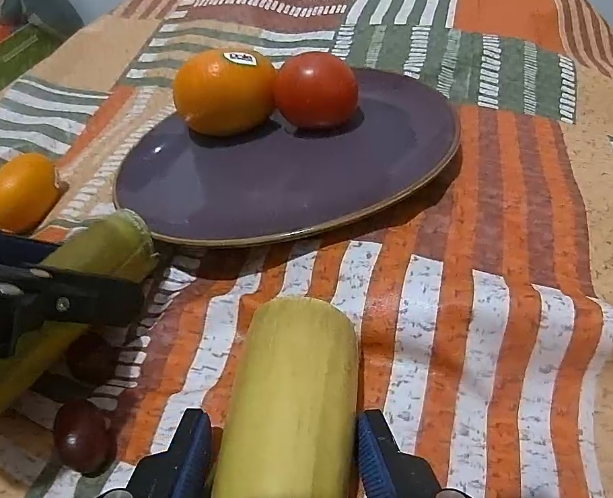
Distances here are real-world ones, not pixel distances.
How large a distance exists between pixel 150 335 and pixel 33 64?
1574 millimetres

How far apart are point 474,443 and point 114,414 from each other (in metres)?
0.125

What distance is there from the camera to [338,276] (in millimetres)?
151

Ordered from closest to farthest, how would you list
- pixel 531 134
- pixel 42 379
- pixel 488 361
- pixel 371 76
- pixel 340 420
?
pixel 340 420
pixel 488 361
pixel 42 379
pixel 531 134
pixel 371 76

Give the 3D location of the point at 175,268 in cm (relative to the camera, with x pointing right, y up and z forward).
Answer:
(-6.1, -0.8, 18.8)

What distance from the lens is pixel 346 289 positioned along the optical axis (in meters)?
0.145

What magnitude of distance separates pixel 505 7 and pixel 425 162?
0.320 m

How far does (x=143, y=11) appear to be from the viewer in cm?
42.0

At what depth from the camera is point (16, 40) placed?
1.100m

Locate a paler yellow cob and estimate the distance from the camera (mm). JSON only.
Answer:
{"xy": [285, 468], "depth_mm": 83}

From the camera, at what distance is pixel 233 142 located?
10.04 inches

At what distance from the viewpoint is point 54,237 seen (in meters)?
0.215

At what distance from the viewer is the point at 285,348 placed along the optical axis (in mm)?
108

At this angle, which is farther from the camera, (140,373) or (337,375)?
(140,373)

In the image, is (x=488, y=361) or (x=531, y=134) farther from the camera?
(x=531, y=134)

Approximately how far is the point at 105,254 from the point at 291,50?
304 millimetres

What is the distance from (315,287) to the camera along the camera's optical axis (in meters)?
0.153

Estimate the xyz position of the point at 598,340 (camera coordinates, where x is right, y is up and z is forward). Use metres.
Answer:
(0.100, -0.026, 0.114)
